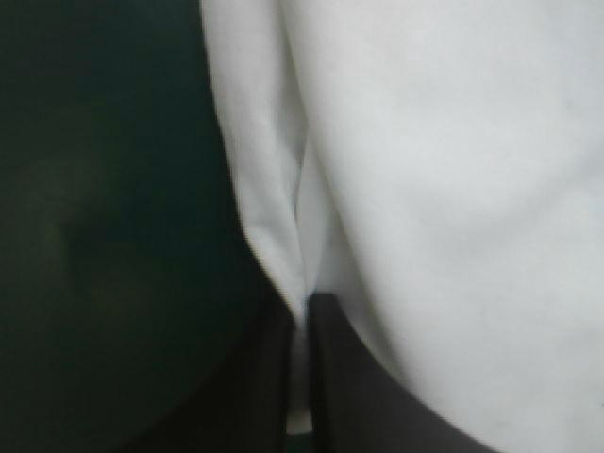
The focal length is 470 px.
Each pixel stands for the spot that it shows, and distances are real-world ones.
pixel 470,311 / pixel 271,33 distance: 3.3 inches
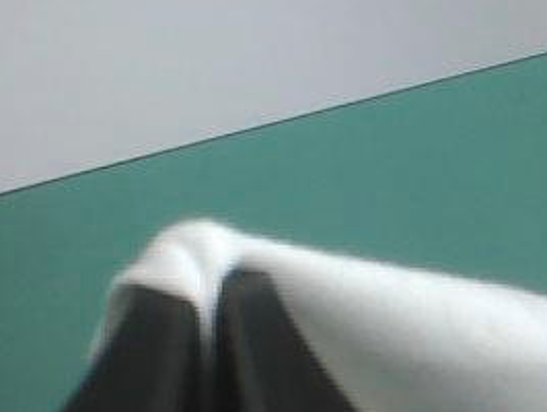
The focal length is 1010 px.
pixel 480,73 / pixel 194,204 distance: 9.9 inches
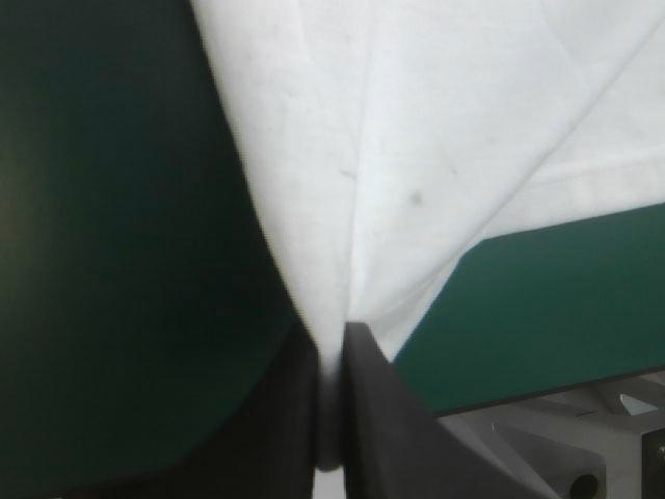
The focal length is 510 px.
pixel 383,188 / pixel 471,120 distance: 1.6 inches
